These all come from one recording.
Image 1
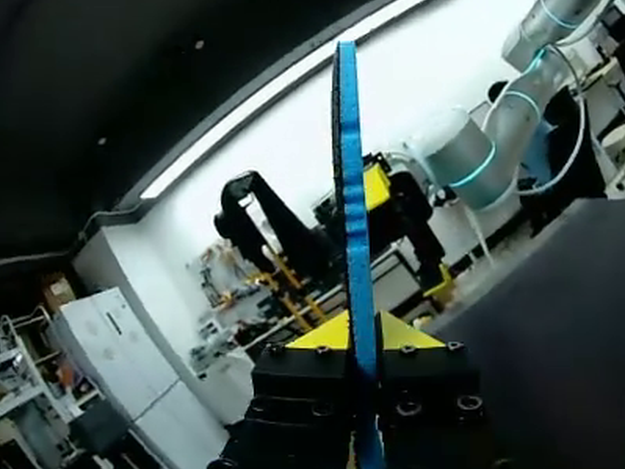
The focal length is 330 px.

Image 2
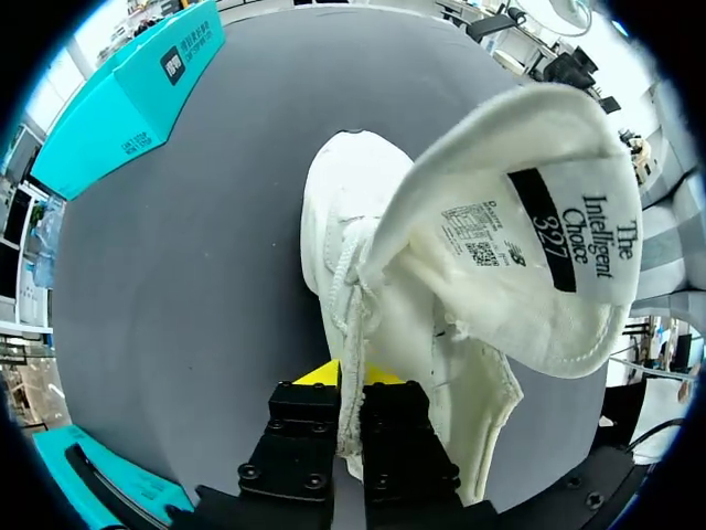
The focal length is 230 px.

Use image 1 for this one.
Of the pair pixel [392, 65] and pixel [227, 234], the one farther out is pixel [392, 65].
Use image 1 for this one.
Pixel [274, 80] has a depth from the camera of 9.2 feet.
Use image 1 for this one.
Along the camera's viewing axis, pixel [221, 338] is 10.4 feet out.
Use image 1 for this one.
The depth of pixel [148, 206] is 11.9 feet.
